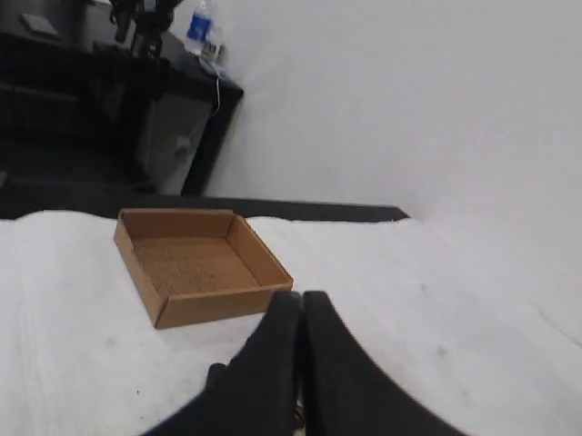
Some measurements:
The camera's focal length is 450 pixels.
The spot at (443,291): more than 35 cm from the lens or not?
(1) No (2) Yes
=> 2
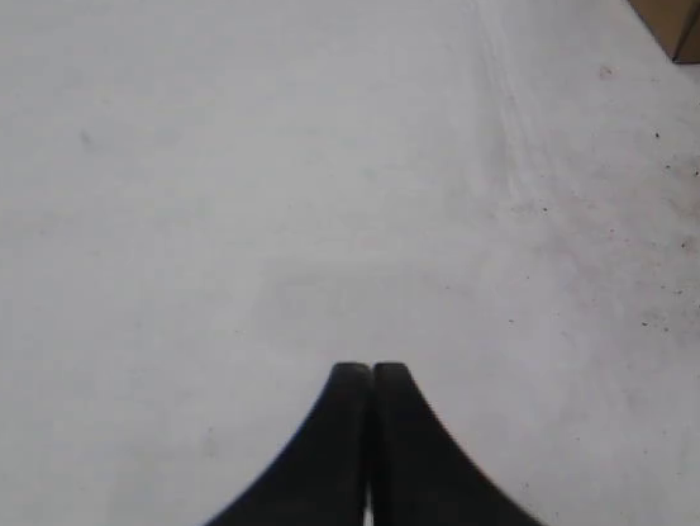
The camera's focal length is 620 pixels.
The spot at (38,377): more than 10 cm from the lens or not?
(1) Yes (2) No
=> 1
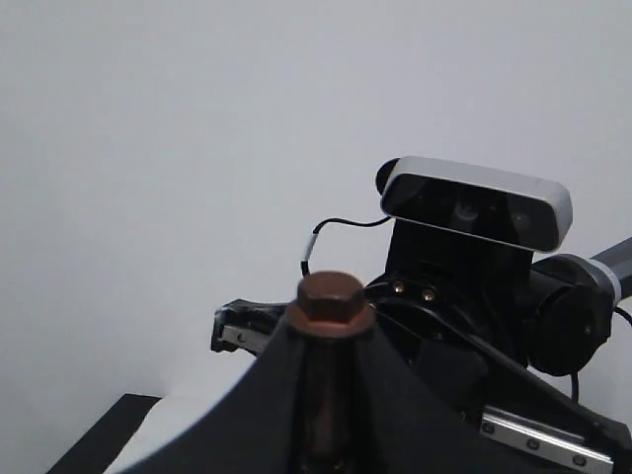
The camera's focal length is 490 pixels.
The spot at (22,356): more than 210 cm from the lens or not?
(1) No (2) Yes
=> 1
